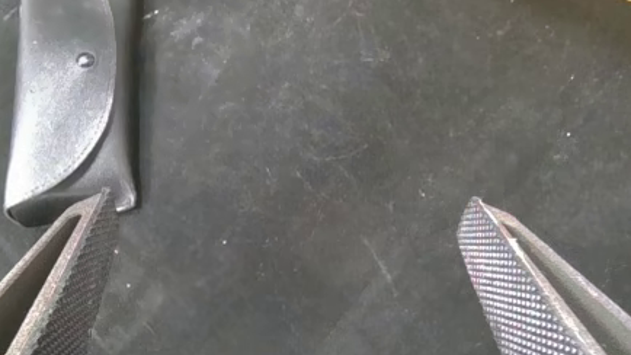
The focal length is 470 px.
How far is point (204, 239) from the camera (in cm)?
26.4
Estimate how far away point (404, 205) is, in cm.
24.4
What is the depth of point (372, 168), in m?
0.250
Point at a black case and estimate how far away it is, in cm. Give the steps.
Position in the image: (67, 92)
Edges: (14, 96), (129, 98)
Apparent size = sqrt((129 - 14)**2 + (98 - 96)**2) = 115 px
True size ~ 6.5 cm
Distance = focal length * true size / apparent size = 470 * 6.5 / 115 = 26.6 cm
